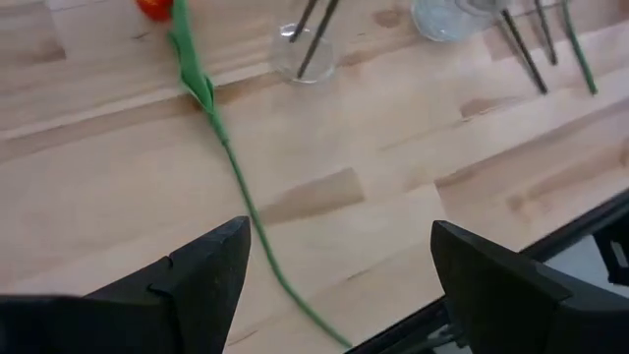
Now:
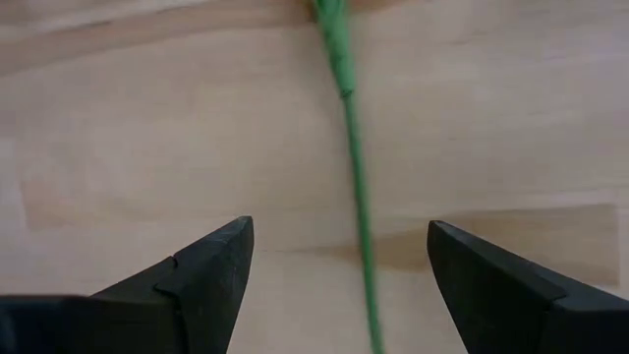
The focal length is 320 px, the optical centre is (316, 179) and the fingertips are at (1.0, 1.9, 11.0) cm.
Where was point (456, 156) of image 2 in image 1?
[285, 161]
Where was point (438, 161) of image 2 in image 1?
[278, 165]
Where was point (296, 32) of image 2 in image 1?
[188, 118]
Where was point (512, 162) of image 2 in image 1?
[308, 159]
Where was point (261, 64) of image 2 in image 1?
[171, 137]
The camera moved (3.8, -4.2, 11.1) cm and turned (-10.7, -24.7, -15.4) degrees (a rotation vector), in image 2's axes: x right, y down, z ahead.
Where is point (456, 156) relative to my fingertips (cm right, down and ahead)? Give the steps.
Match in image 1: (285, 161)
Lens distortion: small
With the camera's turn undone = (285, 161) rotated by (10.7, 24.7, 15.4) degrees = (443, 108)
Disparity in y = 108 - 156 = -48 px
Pixels from centre = 108 - 179 = -71 px
Depth = (focal length * move down - pixels from centre * move ahead) / disparity = (320 * (-4.2) - (-71) * 11.1) / (-48) = (-1344 - (-788.1)) / (-48) = -555.9 / (-48) = 11.6 cm
Right of the camera = (x - centre x) * depth / focal length = (456 - 316) * 11.6 / 320 = 5.1 cm
Down from the camera = (y - centre y) * depth / focal length = (156 - 179) * 11.6 / 320 = -0.8 cm
From the fingertips = (right, down, depth) - fingertips = (5.1, -0.8, 11.6) - (1.0, 1.9, 11.0) = (4.1, -2.7, 0.6) cm
Between the fingers? no
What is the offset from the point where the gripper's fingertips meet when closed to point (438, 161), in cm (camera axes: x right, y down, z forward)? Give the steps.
Match in image 1: (278, 165)
Lens distortion: small
With the camera's turn undone = (278, 165) rotated by (10.7, 24.7, 15.4) degrees = (433, 111)
Disparity in y = 111 - 161 = -50 px
Pixels from centre = 111 - 179 = -68 px
Depth = (focal length * move down - pixels from centre * move ahead) / disparity = (320 * (-4.2) - (-68) * 11.1) / (-50) = (-1344 - (-754.8)) / (-50) = -589.2 / (-50) = 11.8 cm
Right of the camera = (x - centre x) * depth / focal length = (438 - 316) * 11.8 / 320 = 4.5 cm
Down from the camera = (y - centre y) * depth / focal length = (161 - 179) * 11.8 / 320 = -0.7 cm
From the fingertips = (right, down, depth) - fingertips = (4.5, -0.7, 11.8) - (1.0, 1.9, 11.0) = (3.5, -2.6, 0.8) cm
Between the fingers? no
